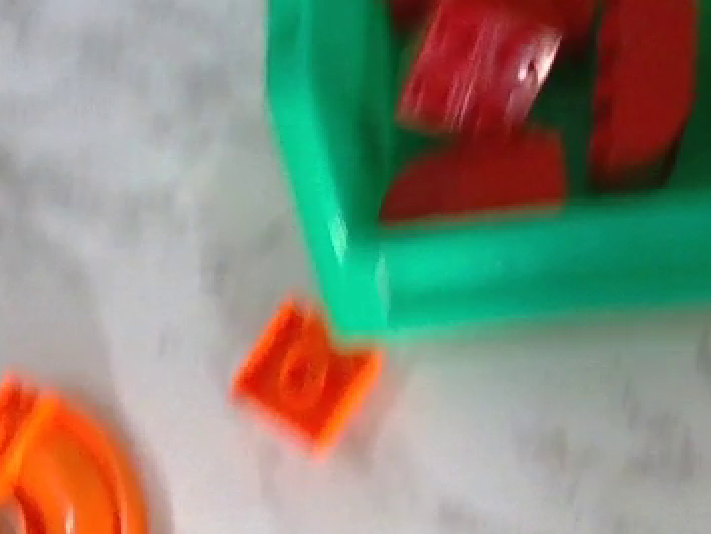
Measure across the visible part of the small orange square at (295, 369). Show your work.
Actual span ≈ 3.4 cm
Edge pixels: (256, 343), (357, 410)
Apparent span = √((357 - 256)² + (410 - 343)²) = 121 px
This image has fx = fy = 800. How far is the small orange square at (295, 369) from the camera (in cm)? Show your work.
Distance from the camera = focal length × actual span / apparent span = 800 × 3.4 / 121 = 22.5 cm
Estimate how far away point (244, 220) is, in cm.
24.6
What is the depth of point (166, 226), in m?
0.250
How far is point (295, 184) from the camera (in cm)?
17.5
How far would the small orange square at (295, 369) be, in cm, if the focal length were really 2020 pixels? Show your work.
Distance from the camera = focal length × actual span / apparent span = 2020 × 3.4 / 121 = 56.8 cm
